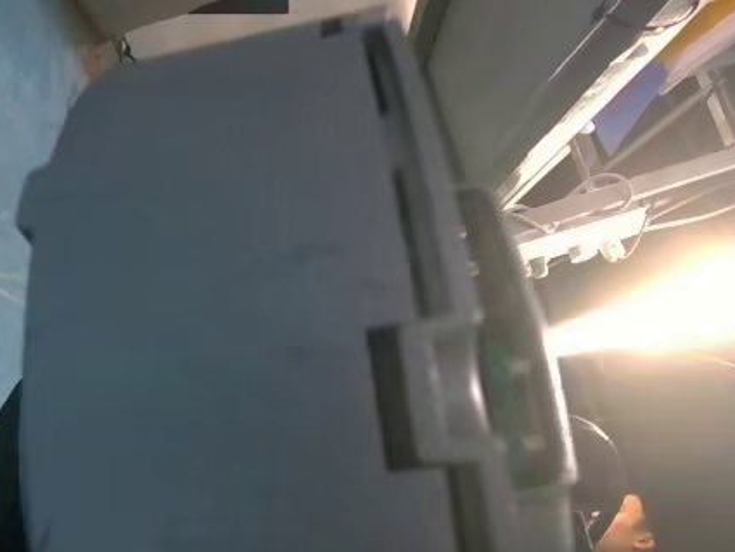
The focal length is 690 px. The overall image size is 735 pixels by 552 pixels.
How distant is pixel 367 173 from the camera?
61 millimetres

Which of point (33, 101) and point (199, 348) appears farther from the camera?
point (33, 101)

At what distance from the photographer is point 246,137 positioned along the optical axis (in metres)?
0.062

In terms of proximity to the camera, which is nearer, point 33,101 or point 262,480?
point 262,480

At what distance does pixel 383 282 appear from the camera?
0.059 metres

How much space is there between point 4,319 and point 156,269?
0.700 ft

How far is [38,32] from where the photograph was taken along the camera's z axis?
0.456 m

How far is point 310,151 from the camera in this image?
6.2 centimetres

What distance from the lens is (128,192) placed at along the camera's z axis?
6.0 cm

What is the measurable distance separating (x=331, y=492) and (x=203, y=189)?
2.9 cm

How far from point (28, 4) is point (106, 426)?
0.488 metres

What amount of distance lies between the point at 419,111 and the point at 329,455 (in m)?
0.032

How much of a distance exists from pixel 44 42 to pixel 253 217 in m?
0.483

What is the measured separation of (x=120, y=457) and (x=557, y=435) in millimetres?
40

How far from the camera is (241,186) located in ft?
0.198

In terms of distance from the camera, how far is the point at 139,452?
55mm

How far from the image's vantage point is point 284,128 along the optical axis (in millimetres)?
63

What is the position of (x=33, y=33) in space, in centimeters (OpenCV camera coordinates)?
(-21.9, -16.0, 43.9)

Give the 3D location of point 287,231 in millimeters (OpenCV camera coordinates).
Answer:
(-7, -4, 59)

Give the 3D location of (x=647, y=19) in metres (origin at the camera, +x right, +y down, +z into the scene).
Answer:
(0.194, -0.178, 0.505)

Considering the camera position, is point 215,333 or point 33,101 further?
point 33,101
